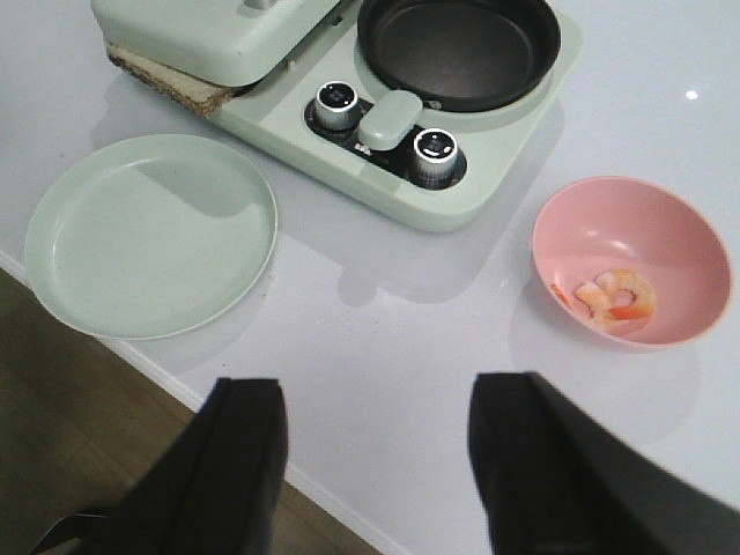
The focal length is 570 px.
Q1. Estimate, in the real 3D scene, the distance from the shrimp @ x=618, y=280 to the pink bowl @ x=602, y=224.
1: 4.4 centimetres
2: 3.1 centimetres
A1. 1: 4.4 centimetres

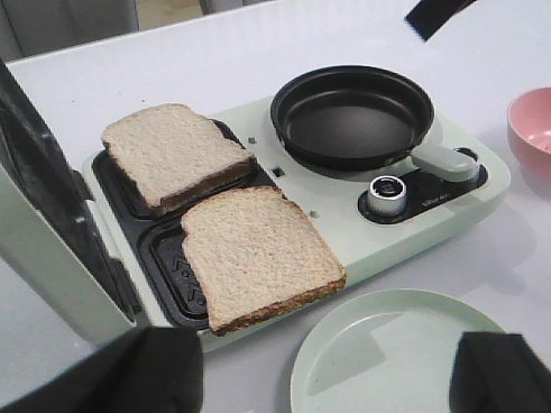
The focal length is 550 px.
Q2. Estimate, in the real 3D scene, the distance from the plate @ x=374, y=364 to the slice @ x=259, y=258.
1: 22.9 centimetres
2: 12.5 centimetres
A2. 2: 12.5 centimetres

